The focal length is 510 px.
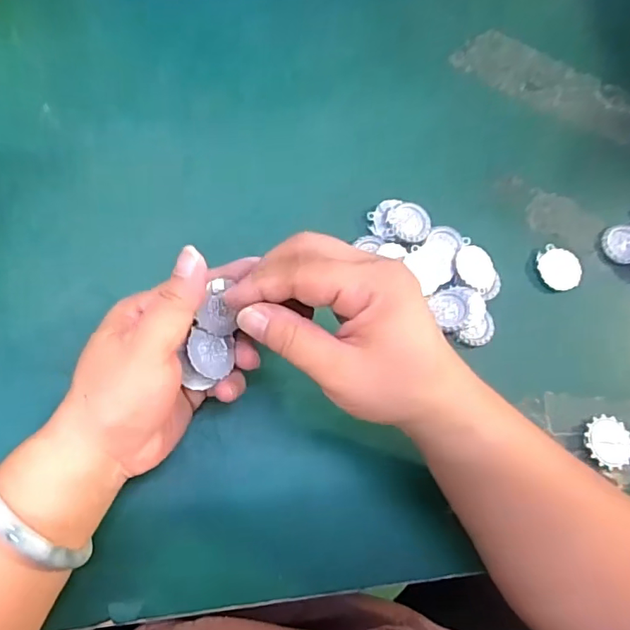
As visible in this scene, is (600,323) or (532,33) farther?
(532,33)

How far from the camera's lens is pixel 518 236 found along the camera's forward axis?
0.387 m

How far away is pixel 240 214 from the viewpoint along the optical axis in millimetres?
340

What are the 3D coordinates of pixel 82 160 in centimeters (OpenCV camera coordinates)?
(-15.1, -9.7, 32.5)

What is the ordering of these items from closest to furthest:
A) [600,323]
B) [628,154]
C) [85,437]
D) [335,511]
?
1. [85,437]
2. [335,511]
3. [600,323]
4. [628,154]

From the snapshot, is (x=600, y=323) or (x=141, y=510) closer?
(x=141, y=510)

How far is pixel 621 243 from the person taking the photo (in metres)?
0.398

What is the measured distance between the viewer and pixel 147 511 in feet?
0.882

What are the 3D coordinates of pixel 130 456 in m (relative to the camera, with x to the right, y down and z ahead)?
(-0.089, 0.068, 0.225)

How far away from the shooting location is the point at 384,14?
41.8cm

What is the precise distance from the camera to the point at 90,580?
0.248 m

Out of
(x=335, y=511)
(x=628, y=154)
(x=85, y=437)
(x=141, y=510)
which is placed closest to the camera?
(x=85, y=437)

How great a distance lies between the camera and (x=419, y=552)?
0.972 feet

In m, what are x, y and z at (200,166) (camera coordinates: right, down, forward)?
(-0.078, -0.094, 0.343)

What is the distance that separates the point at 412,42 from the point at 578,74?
0.124m

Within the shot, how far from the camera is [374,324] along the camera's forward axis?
22.6cm

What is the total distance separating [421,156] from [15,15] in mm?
286

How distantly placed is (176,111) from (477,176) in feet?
0.693

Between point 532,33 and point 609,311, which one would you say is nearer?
point 609,311

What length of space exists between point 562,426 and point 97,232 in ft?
1.066

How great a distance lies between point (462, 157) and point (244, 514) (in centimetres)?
28.5

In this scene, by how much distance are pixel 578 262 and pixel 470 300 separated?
0.297 feet

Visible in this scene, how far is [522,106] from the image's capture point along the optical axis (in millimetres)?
419
